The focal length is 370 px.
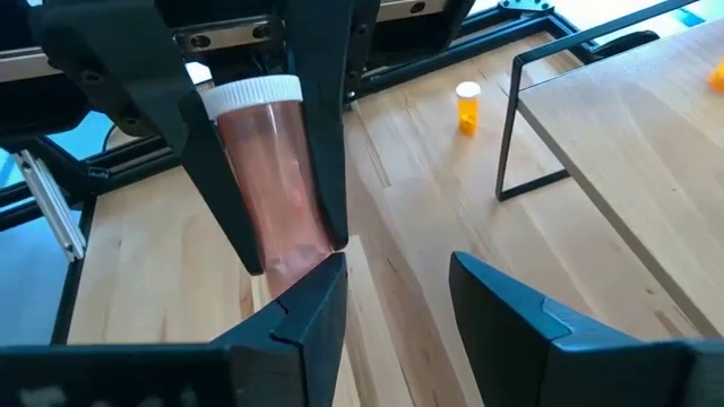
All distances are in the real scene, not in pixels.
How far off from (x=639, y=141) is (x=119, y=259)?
0.562 m

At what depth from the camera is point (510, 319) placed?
70 mm

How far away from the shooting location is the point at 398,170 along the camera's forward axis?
0.457 metres

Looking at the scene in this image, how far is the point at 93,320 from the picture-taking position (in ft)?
1.390

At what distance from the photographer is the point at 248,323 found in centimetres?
6.4

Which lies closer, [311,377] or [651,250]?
[311,377]

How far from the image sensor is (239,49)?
4.65 inches

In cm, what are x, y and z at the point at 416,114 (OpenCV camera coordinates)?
(6.4, -12.3, 50.3)

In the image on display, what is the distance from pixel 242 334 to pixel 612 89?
1.003ft

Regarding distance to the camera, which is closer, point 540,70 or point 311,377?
point 311,377

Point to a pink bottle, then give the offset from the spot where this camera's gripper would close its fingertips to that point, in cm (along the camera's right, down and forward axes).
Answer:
(272, 180), offset (-3.8, -2.5, -0.5)

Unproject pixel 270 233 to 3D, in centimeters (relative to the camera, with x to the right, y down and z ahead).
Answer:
(-2.9, 0.8, 10.6)

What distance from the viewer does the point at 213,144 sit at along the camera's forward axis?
0.332ft

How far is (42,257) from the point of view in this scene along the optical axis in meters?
0.498

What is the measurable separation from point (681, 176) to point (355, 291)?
0.920ft

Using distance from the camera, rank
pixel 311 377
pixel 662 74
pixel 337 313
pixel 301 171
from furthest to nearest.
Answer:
pixel 662 74
pixel 301 171
pixel 337 313
pixel 311 377

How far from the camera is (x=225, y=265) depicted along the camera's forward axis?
0.431 metres

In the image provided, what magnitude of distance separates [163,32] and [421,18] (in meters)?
0.079
